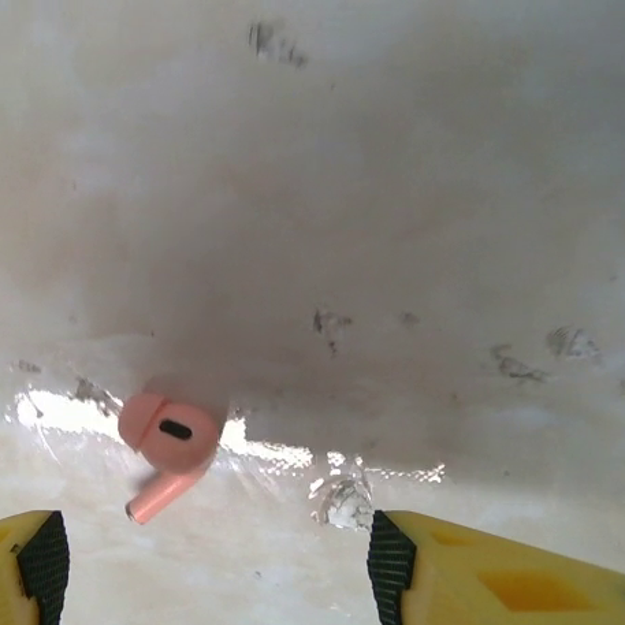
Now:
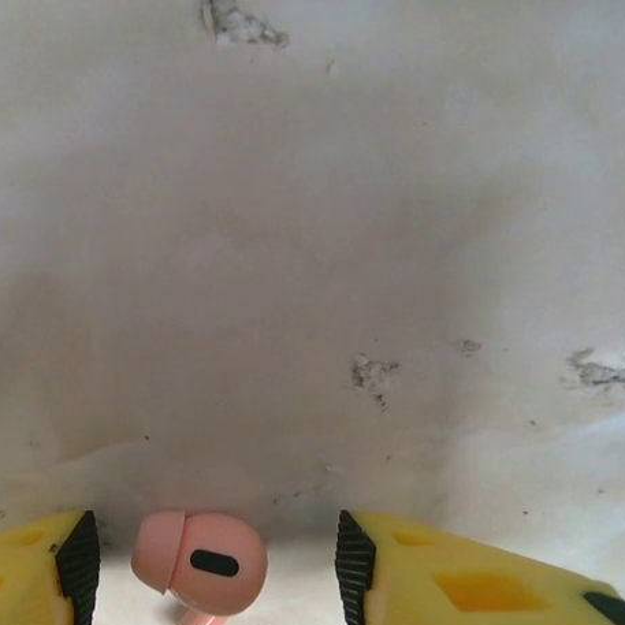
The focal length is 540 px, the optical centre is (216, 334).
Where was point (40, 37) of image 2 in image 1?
[142, 34]
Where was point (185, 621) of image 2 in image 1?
[151, 485]
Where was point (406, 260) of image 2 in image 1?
[369, 238]
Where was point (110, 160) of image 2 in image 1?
[169, 124]
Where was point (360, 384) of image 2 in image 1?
[318, 330]
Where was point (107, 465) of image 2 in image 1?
[119, 349]
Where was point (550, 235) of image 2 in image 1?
[486, 242]
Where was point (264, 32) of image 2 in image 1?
[291, 55]
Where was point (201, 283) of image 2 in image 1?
[214, 224]
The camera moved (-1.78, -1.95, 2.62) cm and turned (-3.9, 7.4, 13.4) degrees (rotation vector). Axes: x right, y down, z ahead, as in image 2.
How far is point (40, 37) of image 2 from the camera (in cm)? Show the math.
Match in image 1: (142, 34)
Lens distortion: small
With the camera's turn undone = (142, 34) rotated by (3.9, -7.4, -13.4) degrees = (-13, 8)
Disparity in x = -13 − 40 = -53 px
Pixels from centre = -13 − 216 = -229 px
Depth = (focal length × move right − pixels from centre × move ahead) / disparity = (540 × (-1.78) − (-229) × 2.62) / (-53) = (-961.2 − (-599.98)) / (-53) = -361.22 / (-53) = 6.8 cm
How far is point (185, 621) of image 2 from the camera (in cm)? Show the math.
Match in image 1: (151, 485)
Lens distortion: small
With the camera's turn undone = (151, 485) rotated by (3.9, -7.4, -13.4) degrees = (114, 468)
Disparity in y = 468 − 621 = -153 px
Pixels from centre = 468 − 334 = 134 px
Depth = (focal length × move down − pixels from centre × move ahead) / disparity = (540 × (-1.95) − 134 × 2.62) / (-153) = (-1053 − 351.08) / (-153) = -1404.08 / (-153) = 9.2 cm
